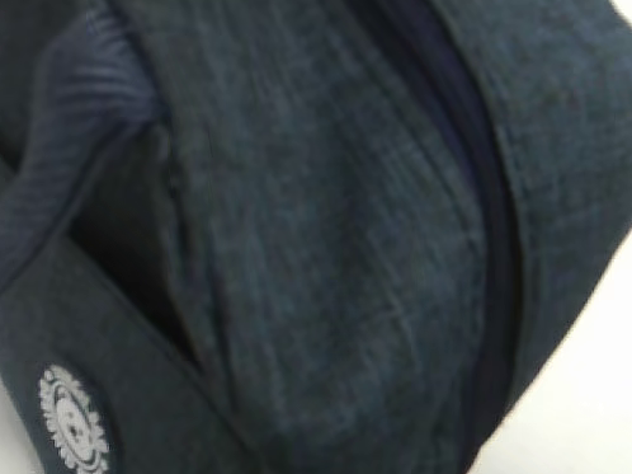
**Question:** please estimate depth for the spot at pixel (631, 346)
[meters]
**Answer:** 0.285 metres

**Question:** I want to know how far the spot at pixel (585, 439) is from the camera. [meters]
**Answer:** 0.262 metres

**Question:** How far are the spot at pixel (545, 398) and the spot at pixel (585, 439) from each other? [meters]
**Answer:** 0.022 metres

**Question:** Measure how far the spot at pixel (617, 294) and the spot at pixel (513, 442) are from each other. [meters]
**Answer:** 0.093 metres

**Question:** Check whether the distance from the camera to the spot at pixel (617, 294) exceeds 0.6 metres. Answer yes or no.
**Answer:** no

**Question:** For this image, determine the depth of the spot at pixel (513, 442). [meters]
**Answer:** 0.257 metres

**Question:** What's the distance from my viewpoint to the spot at pixel (545, 398)? [meters]
**Answer:** 0.267 metres

